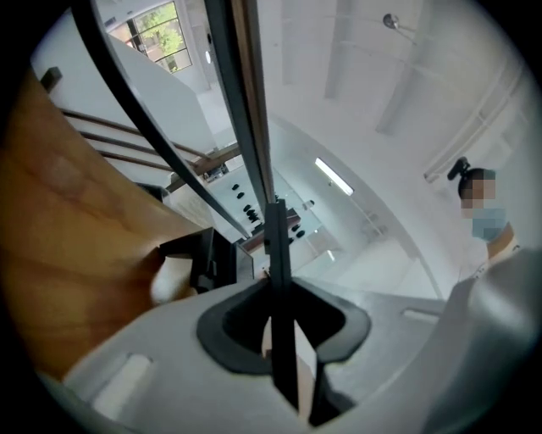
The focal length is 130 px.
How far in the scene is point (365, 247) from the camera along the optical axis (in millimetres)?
3248

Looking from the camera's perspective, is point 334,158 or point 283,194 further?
point 283,194

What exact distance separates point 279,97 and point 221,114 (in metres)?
1.584

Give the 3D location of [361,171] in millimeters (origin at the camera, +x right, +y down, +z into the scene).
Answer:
(1194, -631, 1578)

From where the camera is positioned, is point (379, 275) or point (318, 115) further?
point (318, 115)

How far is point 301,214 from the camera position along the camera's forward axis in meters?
3.752

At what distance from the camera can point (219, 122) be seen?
2660 mm

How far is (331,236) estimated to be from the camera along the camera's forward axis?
3443 mm

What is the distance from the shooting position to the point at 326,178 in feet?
12.302

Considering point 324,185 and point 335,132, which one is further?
point 324,185

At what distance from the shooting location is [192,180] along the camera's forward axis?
294 millimetres

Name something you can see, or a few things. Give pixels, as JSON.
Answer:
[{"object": "handset", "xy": [279, 253]}]

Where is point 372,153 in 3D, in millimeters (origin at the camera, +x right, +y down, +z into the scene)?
(1602, -1063, 1739)

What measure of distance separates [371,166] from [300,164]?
8.987ft

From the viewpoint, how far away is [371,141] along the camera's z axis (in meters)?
1.856

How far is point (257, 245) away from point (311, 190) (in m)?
3.084

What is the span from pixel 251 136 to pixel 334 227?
3.640 m

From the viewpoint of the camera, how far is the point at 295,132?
2.144 metres
